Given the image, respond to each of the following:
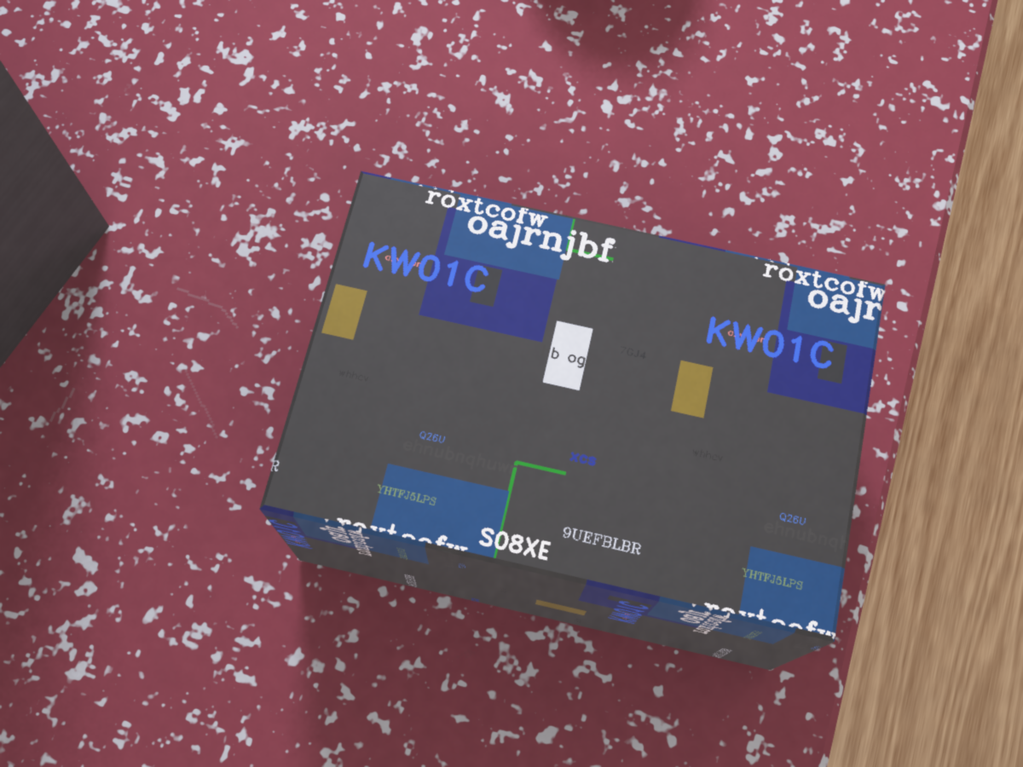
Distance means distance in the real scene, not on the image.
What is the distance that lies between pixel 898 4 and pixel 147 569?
230 millimetres

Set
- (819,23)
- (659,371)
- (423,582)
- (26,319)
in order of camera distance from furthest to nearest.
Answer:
(819,23)
(26,319)
(423,582)
(659,371)

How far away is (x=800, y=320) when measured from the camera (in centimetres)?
23.2

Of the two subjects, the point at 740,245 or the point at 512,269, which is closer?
the point at 512,269

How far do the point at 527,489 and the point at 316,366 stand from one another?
1.77 inches

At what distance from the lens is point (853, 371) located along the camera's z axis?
229mm

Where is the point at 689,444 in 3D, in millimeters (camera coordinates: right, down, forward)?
(32, 11, 224)

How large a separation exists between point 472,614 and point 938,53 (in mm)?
182

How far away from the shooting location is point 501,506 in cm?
22.0

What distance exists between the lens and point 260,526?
0.271 meters

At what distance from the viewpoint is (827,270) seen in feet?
0.961

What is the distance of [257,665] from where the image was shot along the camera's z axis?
0.261m

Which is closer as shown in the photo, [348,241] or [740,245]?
[348,241]

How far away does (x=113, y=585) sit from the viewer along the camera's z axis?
0.266 m

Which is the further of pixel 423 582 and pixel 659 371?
pixel 423 582

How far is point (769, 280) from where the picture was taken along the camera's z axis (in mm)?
235

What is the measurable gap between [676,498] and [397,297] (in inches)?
2.50

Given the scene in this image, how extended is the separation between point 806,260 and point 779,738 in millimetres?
110

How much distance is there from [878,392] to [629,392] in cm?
8.4

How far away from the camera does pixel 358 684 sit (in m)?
0.260

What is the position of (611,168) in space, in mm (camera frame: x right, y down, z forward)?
(24, -52, 300)

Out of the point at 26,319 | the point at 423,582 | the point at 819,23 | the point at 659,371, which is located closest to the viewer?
the point at 659,371

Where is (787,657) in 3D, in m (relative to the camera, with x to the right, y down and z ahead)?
(0.054, 0.053, 0.242)
